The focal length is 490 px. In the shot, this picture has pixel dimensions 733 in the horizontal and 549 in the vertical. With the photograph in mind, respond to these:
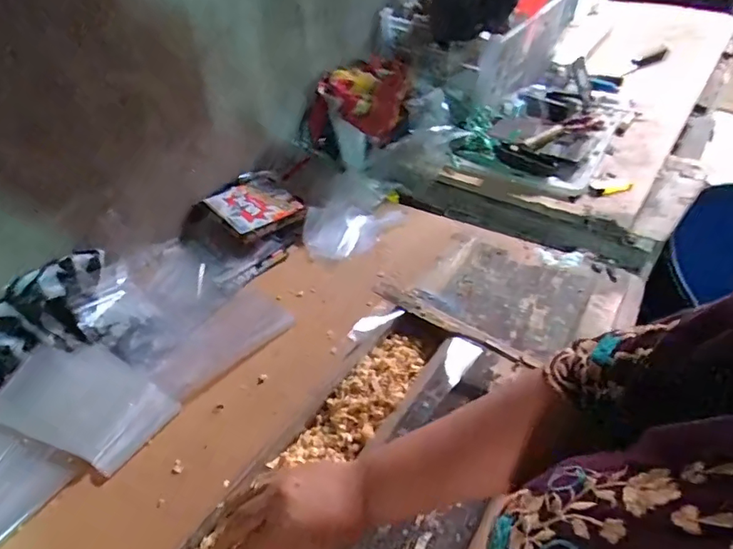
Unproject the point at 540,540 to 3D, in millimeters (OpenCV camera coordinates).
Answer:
(85, 131, 246)

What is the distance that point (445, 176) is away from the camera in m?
0.98

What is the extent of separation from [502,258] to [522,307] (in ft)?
0.38

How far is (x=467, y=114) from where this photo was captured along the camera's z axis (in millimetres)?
1033

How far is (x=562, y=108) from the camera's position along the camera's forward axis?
1123mm

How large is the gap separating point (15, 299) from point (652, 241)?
0.96 metres

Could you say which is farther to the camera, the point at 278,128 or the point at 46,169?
the point at 278,128

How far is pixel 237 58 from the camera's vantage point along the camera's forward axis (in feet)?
2.84

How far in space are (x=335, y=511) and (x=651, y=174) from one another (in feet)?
3.05

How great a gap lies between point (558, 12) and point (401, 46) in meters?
0.39

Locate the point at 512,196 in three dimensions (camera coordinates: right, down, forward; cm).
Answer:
(26.5, -14.3, 91.7)

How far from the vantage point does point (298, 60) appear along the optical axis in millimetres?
970

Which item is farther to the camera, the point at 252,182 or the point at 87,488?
the point at 252,182

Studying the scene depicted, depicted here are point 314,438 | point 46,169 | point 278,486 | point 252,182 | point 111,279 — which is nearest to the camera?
point 278,486

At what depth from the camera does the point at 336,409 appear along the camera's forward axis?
0.52 m

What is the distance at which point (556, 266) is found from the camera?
0.77m

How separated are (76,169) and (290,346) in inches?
15.33

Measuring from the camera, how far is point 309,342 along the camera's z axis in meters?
0.70

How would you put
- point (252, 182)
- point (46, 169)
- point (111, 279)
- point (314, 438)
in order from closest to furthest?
point (314, 438)
point (46, 169)
point (111, 279)
point (252, 182)

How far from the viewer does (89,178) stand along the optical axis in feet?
2.23

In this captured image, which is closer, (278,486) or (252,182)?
(278,486)

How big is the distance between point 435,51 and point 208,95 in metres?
0.49

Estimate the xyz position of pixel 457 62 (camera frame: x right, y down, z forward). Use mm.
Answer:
(190, -447, 1048)
